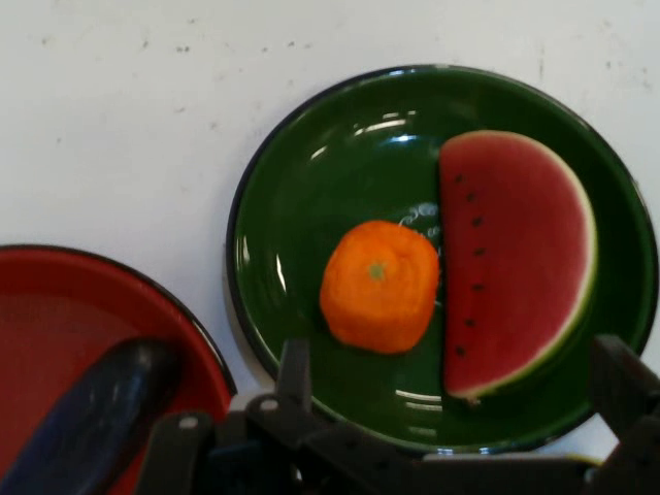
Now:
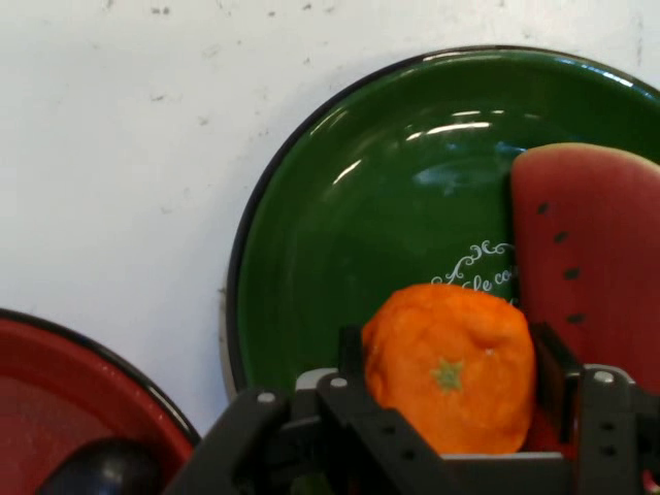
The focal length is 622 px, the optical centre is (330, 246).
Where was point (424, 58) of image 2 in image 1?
[375, 74]
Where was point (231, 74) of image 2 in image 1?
[233, 92]
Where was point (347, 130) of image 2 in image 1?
[316, 126]
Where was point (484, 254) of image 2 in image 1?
[419, 215]
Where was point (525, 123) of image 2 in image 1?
[451, 121]
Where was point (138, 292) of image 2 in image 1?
[164, 246]
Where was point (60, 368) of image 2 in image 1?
[109, 288]
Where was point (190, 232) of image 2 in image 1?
[202, 204]
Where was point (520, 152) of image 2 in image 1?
[446, 141]
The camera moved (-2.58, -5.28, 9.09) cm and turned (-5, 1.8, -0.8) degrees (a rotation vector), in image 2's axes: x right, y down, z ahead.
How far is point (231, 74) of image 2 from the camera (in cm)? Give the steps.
Same point in image 1: (233, 92)
Lens distortion: small
With the camera's turn undone = (233, 92) rotated by (5, -1.8, 0.8) degrees = (213, 30)
Disparity in y = 30 − 74 = -44 px
Pixels from centre = 30 − 246 = -216 px
Depth = (focal length × move down − pixels from centre × move ahead) / disparity = (622 × (-5.28) − (-216) × 9.09) / (-44) = (-3284.16 − (-1963.44)) / (-44) = -1320.72 / (-44) = 30.0 cm
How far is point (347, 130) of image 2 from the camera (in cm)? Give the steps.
Same point in image 1: (316, 126)
Lens distortion: small
With the camera's turn undone = (316, 126) rotated by (5, -1.8, 0.8) degrees = (298, 68)
Disparity in y = 68 − 130 = -62 px
Pixels from centre = 68 − 246 = -178 px
Depth = (focal length × move down − pixels from centre × move ahead) / disparity = (622 × (-5.28) − (-178) × 9.09) / (-62) = (-3284.16 − (-1618.02)) / (-62) = -1666.14 / (-62) = 26.9 cm
